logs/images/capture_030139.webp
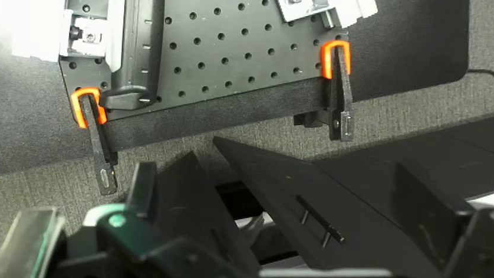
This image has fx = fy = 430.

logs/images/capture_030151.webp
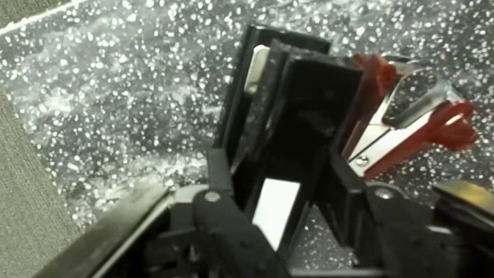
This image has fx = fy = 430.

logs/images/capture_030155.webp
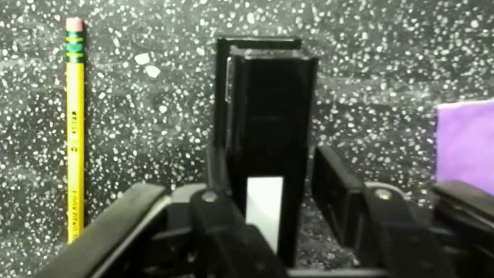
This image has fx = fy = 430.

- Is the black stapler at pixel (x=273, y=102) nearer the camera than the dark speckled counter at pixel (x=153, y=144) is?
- yep
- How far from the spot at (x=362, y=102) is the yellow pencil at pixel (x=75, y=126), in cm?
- approximately 13.5 cm
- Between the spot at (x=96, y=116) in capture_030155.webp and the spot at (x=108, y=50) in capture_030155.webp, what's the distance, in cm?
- approximately 3.2 cm
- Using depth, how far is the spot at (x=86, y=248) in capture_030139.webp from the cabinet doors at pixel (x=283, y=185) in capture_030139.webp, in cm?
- approximately 80.2 cm
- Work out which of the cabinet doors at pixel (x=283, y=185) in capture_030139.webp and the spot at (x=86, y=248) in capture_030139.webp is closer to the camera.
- the spot at (x=86, y=248) in capture_030139.webp
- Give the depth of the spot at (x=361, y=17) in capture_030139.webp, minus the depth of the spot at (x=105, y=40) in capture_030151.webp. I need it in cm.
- 30.9 cm
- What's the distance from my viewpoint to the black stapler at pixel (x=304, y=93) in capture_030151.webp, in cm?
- approximately 13.7 cm
